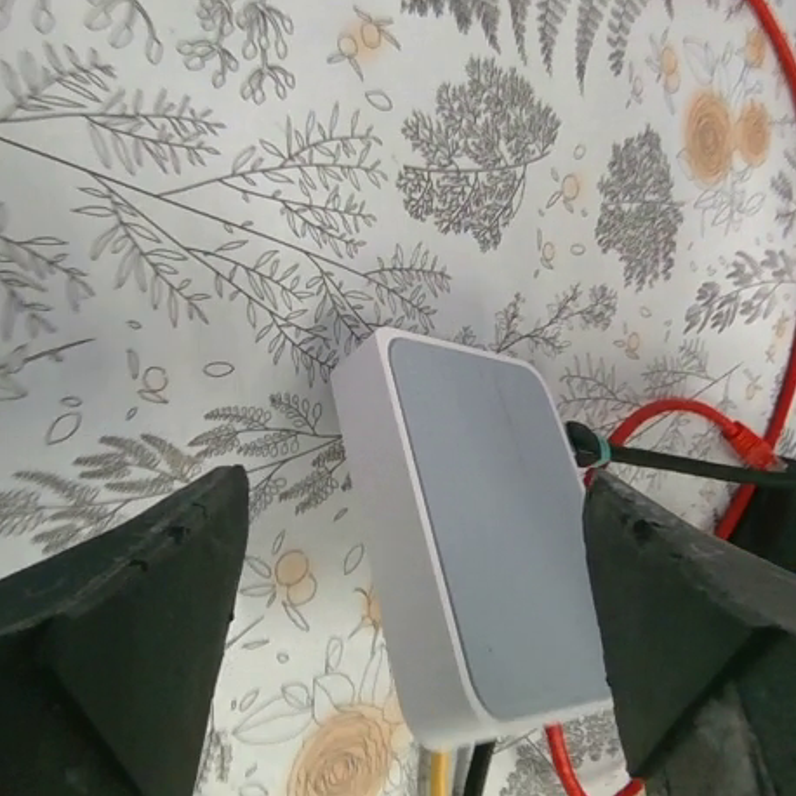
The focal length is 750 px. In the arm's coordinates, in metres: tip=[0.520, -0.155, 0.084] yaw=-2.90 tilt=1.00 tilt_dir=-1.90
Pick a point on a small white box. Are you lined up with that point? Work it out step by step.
Small white box: at (464, 480)
Going straight down, the gripper lands at: (251, 442)
Offset right in the picture ≈ 0.037 m
Offset up in the picture ≈ -0.008 m
Picture right, in the arm's axes = (cos(yaw), sin(yaw)) = (cos(-2.90), sin(-2.90)) = (-0.971, -0.239)
Picture up, in the arm's axes = (-sin(yaw), cos(yaw)) = (0.239, -0.971)
Move = offset right × picture right + offset up × picture up = 0.037 × (-0.971, -0.239) + (-0.008) × (0.239, -0.971) = (-0.038, -0.001) m
Goal = tip + move = (0.520, -0.155) + (-0.038, -0.001) = (0.482, -0.156) m
Distance to move = √((-0.038)² + (-0.001)²) = 0.038 m
Lined up (within 0.02 m)? 0.038 ≥ 0.02, so no
